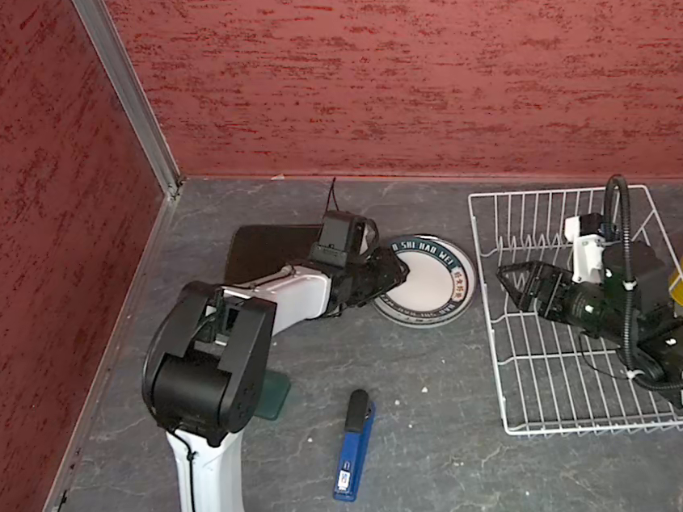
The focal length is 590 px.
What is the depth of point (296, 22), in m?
0.99
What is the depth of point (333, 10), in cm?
97.9
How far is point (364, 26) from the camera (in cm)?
100.3
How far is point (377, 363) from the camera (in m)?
0.97
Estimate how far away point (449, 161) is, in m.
1.25
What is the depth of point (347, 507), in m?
0.82
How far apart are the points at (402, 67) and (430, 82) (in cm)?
6.1
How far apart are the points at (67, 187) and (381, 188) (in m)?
0.57
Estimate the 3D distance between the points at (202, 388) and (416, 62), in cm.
71.5
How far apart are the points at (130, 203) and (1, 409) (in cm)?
46.5
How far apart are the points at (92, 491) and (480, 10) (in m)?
0.95
